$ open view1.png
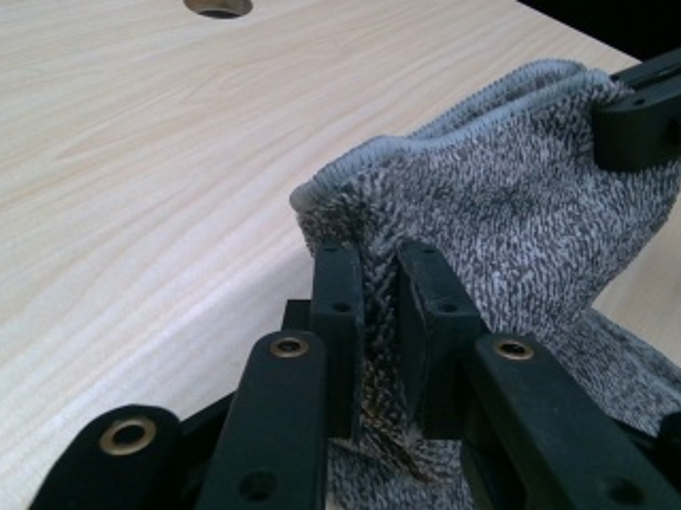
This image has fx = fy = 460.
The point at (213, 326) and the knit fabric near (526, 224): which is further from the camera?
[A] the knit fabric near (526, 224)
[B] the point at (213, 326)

B

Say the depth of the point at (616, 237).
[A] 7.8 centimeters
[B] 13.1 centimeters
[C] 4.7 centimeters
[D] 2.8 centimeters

B

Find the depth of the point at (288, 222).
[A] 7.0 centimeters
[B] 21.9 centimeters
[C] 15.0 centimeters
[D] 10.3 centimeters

B

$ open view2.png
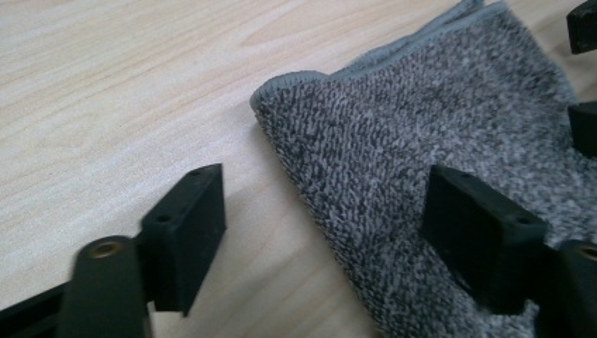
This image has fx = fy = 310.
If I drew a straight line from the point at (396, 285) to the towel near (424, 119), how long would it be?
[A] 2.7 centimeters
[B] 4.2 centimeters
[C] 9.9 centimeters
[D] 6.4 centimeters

D

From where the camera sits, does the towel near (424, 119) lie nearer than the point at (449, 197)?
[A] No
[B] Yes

A

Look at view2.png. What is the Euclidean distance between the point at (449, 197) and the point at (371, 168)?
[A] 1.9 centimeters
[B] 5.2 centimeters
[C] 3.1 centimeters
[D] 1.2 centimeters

C

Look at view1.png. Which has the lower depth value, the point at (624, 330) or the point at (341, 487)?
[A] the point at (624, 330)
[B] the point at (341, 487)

B

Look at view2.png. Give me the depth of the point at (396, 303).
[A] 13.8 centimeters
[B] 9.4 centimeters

B

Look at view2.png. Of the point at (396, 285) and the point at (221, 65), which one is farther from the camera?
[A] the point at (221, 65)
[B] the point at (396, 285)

A

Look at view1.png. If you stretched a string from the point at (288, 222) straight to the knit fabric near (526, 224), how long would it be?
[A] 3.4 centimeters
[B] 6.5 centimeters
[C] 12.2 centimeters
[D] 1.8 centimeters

C

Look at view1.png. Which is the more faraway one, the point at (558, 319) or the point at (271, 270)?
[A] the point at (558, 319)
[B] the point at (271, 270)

B

